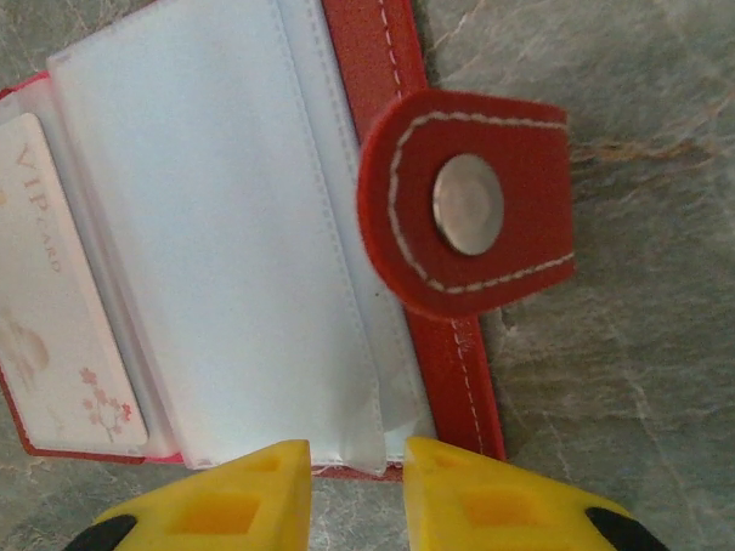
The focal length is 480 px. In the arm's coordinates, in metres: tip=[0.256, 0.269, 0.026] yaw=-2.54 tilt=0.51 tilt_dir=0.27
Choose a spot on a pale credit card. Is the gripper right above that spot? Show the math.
Pale credit card: pixel (23, 260)
Going straight down, the gripper lands at: (364, 447)
Gap right in the picture: about -0.098 m
Gap up in the picture: about 0.029 m
Picture right, in the arm's axes = (cos(yaw), sin(yaw)) = (cos(-2.54), sin(-2.54)) = (-0.824, -0.566)
Picture up, in the arm's axes = (-sin(yaw), cos(yaw)) = (0.566, -0.824)
Move = gap right * picture right + gap up * picture up = -0.098 * (-0.824, -0.566) + 0.029 * (0.566, -0.824) = (0.097, 0.032) m
Target = tip + move = (0.256, 0.269) + (0.097, 0.032) = (0.353, 0.301) m
Length of the move = sqrt(0.097^2 + 0.032^2) = 0.102 m
Lined up (within 0.02 m)? 0.102 >= 0.02, so no
